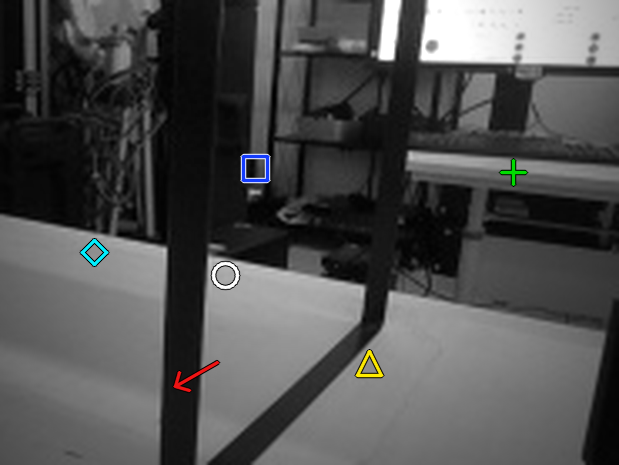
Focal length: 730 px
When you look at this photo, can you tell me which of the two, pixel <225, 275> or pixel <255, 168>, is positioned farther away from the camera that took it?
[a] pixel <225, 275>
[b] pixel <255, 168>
[b] pixel <255, 168>
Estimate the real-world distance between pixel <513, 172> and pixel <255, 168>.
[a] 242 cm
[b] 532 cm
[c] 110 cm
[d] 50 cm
[a] 242 cm
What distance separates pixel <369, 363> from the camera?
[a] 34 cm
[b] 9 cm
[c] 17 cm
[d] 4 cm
[a] 34 cm
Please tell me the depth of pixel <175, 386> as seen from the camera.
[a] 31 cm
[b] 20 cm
[b] 20 cm
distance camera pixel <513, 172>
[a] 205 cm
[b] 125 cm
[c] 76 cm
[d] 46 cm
[b] 125 cm
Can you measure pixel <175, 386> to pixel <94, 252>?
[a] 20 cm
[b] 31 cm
[b] 31 cm
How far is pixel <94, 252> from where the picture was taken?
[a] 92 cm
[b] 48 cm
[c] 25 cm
[b] 48 cm
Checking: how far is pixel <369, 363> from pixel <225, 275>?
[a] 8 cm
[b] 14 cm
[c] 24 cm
[b] 14 cm
